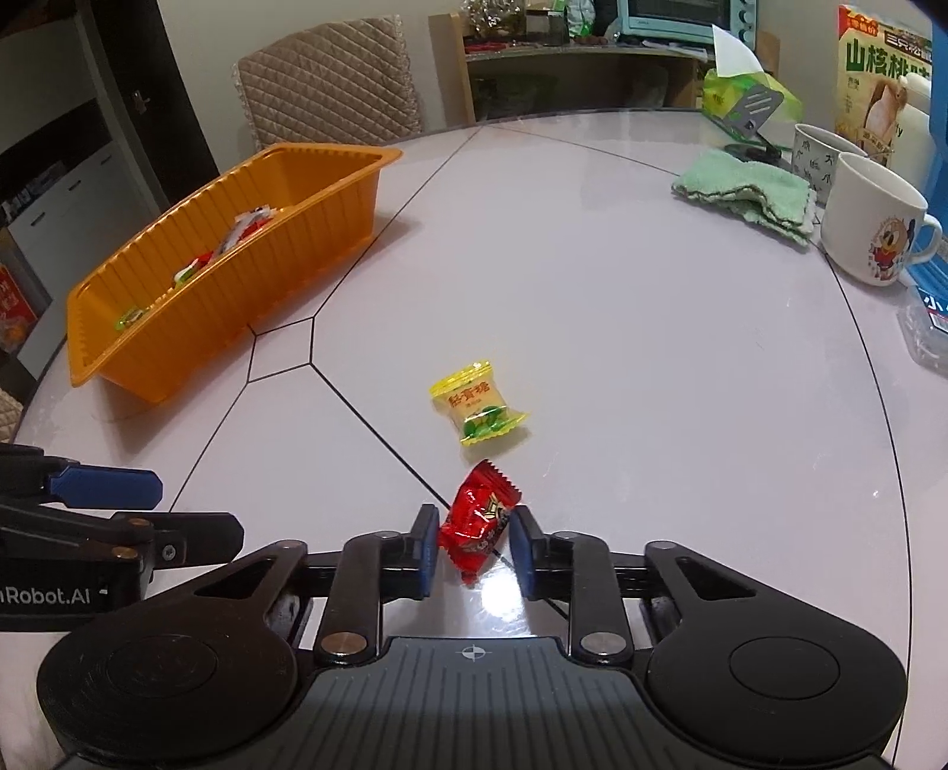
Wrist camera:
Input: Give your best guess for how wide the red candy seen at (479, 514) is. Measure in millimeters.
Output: 19
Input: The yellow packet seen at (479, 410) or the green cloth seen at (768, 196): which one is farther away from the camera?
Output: green cloth
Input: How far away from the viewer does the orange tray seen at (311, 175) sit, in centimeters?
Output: 35.2
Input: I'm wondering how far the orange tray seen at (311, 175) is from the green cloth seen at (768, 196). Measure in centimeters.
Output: 39.9
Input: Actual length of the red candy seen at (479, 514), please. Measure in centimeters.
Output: 3.6
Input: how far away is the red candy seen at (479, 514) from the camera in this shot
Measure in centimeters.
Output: 14.0
